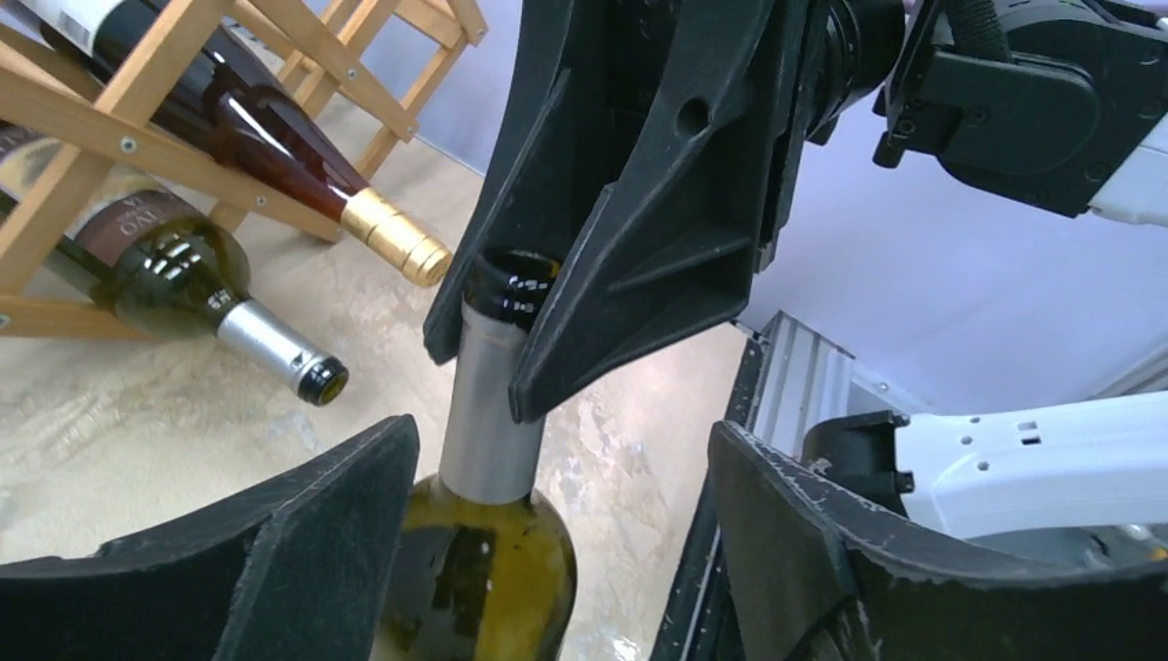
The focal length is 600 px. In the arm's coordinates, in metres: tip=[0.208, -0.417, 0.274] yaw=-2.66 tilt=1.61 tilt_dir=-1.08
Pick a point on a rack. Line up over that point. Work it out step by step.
Rack: pixel (54, 99)
Going straight down, the gripper lands at: (524, 499)
Error right in the image ≈ -0.211 m
Error up in the image ≈ 0.159 m
Image right, in the arm's axes = (cos(yaw), sin(yaw)) = (cos(-2.66), sin(-2.66)) = (-0.886, -0.463)
Image up, in the arm's axes = (-sin(yaw), cos(yaw)) = (0.463, -0.886)
Move = error right · image right + error up · image up = -0.211 · (-0.886, -0.463) + 0.159 · (0.463, -0.886) = (0.261, -0.043) m
Target = tip + move = (0.208, -0.417) + (0.261, -0.043) = (0.469, -0.460) m
Distance to move = √(0.261² + (-0.043)²) = 0.265 m
Already lined up (within 0.02 m)? 0.265 ≥ 0.02, so no
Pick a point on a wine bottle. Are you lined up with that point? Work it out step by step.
Wine bottle: pixel (229, 110)
Going straight down, the gripper lands at: (524, 499)
Error right in the image ≈ -0.176 m
Error up in the image ≈ 0.239 m
Image right, in the arm's axes = (cos(yaw), sin(yaw)) = (cos(-2.66), sin(-2.66)) = (-0.886, -0.463)
Image up, in the arm's axes = (-sin(yaw), cos(yaw)) = (0.463, -0.886)
Move = error right · image right + error up · image up = -0.176 · (-0.886, -0.463) + 0.239 · (0.463, -0.886) = (0.267, -0.130) m
Target = tip + move = (0.208, -0.417) + (0.267, -0.130) = (0.475, -0.547) m
Distance to move = √(0.267² + (-0.130)²) = 0.297 m
Lined up (within 0.02 m)? 0.297 ≥ 0.02, so no
